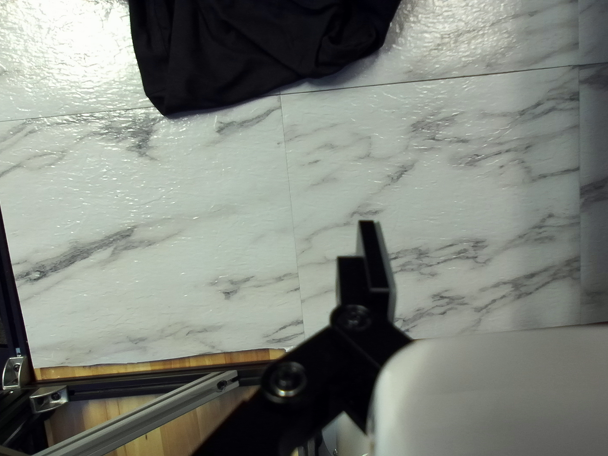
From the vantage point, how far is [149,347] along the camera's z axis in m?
0.499

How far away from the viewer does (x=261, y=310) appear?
1.609 ft

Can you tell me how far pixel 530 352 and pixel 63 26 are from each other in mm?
517

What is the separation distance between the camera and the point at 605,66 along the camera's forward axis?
1.460 ft

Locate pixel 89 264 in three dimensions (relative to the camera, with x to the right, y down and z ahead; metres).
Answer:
(-0.231, 0.039, 0.486)

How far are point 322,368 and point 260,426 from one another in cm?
1.8

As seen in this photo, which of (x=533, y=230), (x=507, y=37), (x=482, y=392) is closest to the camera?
(x=482, y=392)

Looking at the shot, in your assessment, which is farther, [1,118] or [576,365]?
[1,118]

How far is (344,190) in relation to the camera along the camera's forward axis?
1.539ft

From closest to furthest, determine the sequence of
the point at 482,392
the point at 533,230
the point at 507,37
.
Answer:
the point at 482,392 → the point at 507,37 → the point at 533,230

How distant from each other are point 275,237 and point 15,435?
33.3 cm

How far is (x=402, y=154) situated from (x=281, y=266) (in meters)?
0.175

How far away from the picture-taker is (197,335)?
19.53 inches

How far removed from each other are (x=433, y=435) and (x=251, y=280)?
42.9 cm

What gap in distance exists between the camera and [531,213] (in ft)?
1.539

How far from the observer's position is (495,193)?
1.531 feet

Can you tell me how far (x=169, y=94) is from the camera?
442 mm

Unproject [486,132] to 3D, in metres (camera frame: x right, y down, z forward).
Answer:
(0.190, -0.099, 0.458)

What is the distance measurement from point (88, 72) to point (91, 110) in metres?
0.038

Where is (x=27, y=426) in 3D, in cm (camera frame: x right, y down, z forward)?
(-29.5, 21.2, 48.1)

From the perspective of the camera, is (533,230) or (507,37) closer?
(507,37)

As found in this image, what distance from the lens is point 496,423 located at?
0.064 m
